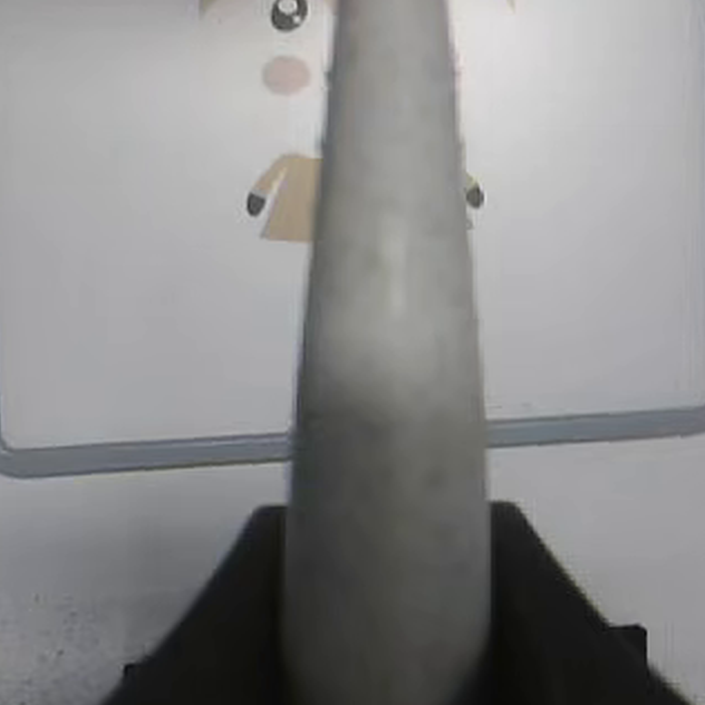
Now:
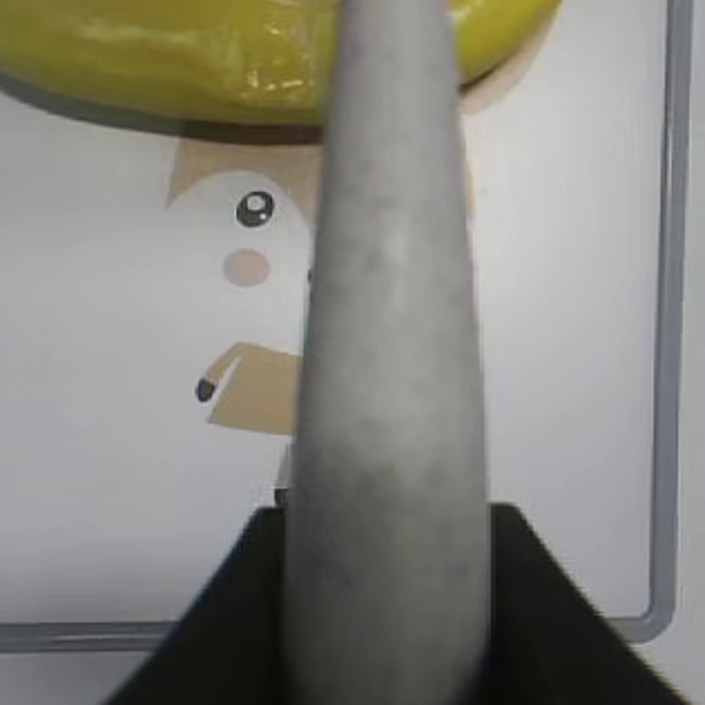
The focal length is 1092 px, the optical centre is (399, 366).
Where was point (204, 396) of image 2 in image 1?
[254, 209]
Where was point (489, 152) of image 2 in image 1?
out of view
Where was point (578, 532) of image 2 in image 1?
[638, 325]
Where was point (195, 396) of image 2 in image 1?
[245, 210]
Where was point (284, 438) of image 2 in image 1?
hidden
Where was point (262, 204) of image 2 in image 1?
[295, 6]
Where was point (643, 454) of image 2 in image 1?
[701, 241]
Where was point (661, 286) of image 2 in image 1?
out of view
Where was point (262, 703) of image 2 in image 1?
on the gripper
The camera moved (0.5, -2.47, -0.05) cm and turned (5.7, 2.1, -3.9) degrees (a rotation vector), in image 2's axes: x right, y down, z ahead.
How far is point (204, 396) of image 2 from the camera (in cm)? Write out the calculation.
Same point in image 1: (254, 209)
Lens distortion: small
Without the rotation = (254, 209) rotated by (-5.7, -2.1, 3.9) degrees = (222, 307)
Disparity in y = 307 - 396 = -89 px
Pixels from centre = 307 - 366 = -59 px
Depth = (focal length * move down - pixels from centre * move ahead) / disparity = (1092 * (-2.47) - (-59) * (-0.05)) / (-89) = (-2697.24 - 2.95) / (-89) = -2700.19 / (-89) = 30.3 cm
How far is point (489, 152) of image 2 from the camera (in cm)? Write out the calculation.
Same point in image 1: out of view, so can't triangulate
Estimated depth: about 31.9 cm
